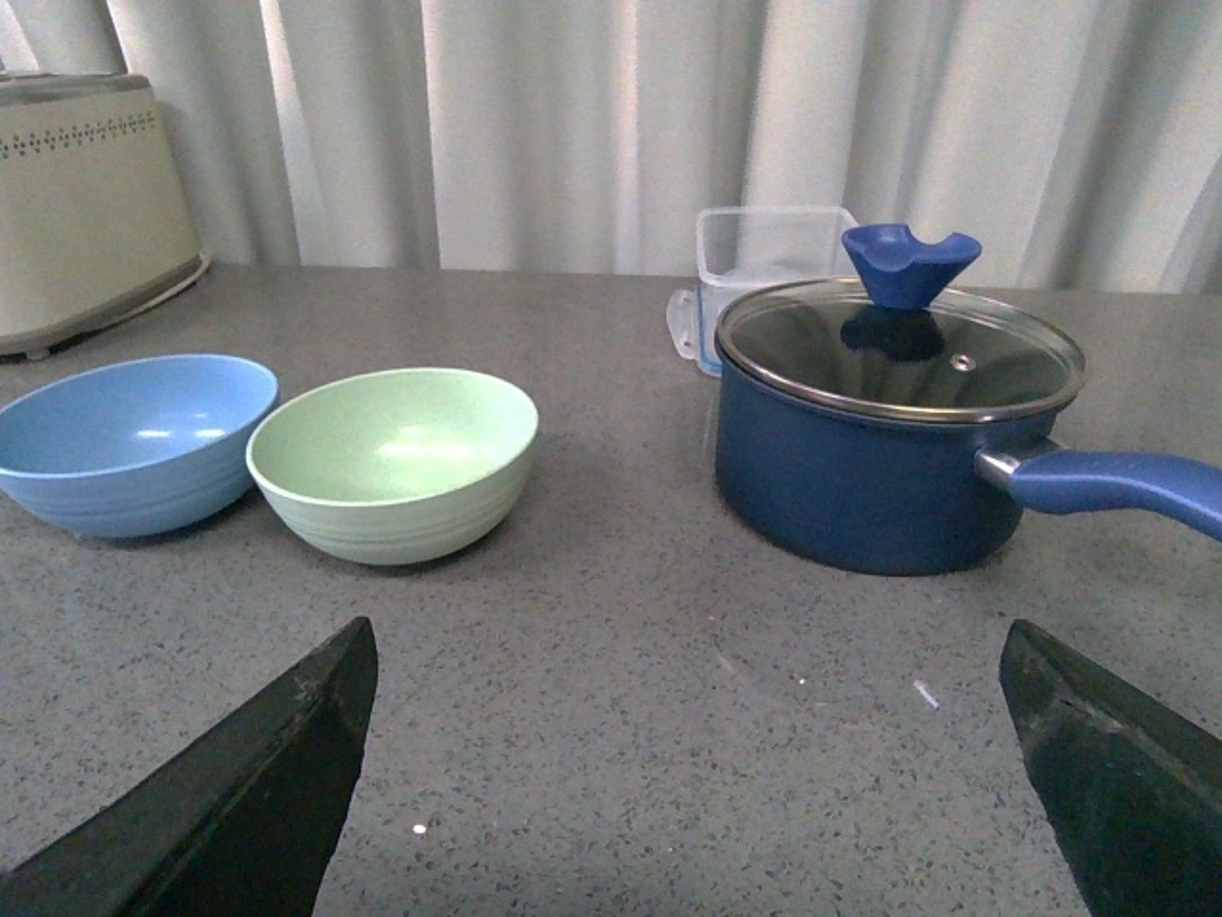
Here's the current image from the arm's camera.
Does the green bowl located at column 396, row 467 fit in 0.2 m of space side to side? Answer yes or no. Yes.
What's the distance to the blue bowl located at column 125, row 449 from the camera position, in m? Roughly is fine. About 0.43 m.
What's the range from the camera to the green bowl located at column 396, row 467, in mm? About 422 mm.
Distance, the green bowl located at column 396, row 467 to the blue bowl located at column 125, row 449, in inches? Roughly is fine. About 6 in.
